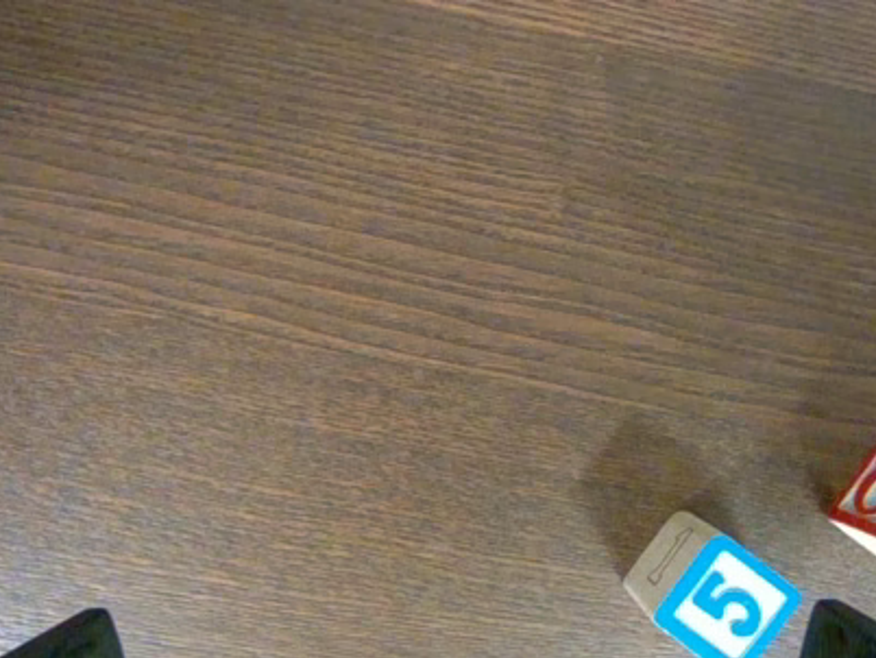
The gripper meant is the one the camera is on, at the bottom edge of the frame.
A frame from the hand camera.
Looking at the image, how far left or right of the fingertips is the blue-printed block at pixel (724, 611)?
=> 0.068 meters to the right.
The blue-printed block at pixel (724, 611) — how far ahead of the fingertips along the approach axis?
=> 0.071 meters.
